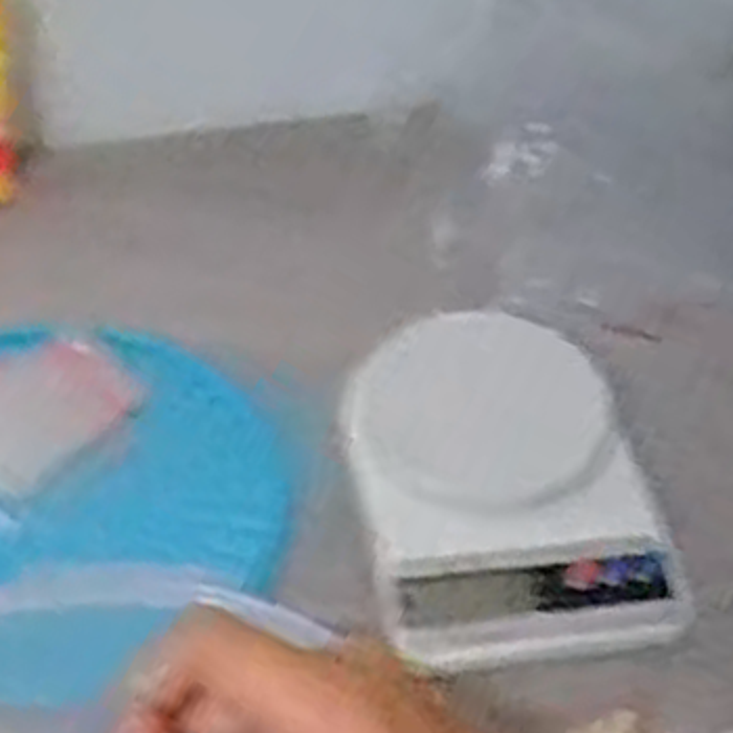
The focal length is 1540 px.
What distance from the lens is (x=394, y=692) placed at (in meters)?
0.33

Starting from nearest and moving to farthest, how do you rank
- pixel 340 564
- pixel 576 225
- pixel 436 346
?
pixel 340 564
pixel 436 346
pixel 576 225

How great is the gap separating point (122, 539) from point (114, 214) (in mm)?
233

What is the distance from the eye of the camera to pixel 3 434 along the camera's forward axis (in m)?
0.71

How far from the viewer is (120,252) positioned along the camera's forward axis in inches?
33.60

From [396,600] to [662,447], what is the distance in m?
0.16

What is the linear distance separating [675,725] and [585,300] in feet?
0.89

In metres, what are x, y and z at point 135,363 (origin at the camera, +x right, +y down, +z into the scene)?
(-0.111, -0.002, 0.739)

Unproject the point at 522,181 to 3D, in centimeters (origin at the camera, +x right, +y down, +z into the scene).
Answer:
(8.5, -10.1, 83.4)

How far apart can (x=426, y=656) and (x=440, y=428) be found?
0.11m

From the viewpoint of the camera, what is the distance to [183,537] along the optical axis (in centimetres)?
67.6

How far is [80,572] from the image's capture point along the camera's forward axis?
669mm

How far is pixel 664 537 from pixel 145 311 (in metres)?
0.33

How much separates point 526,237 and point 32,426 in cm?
28.6

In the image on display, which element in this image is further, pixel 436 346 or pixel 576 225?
pixel 576 225

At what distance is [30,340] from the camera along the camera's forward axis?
0.74m

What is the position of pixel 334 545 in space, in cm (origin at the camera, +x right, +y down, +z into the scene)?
(-1.4, 7.6, 66.1)

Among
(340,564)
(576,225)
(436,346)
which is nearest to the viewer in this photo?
(340,564)

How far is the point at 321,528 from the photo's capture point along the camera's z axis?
26.21 inches

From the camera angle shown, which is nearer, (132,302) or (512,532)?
(512,532)

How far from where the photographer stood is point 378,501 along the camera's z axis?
0.68 m

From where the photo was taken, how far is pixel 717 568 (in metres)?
0.69
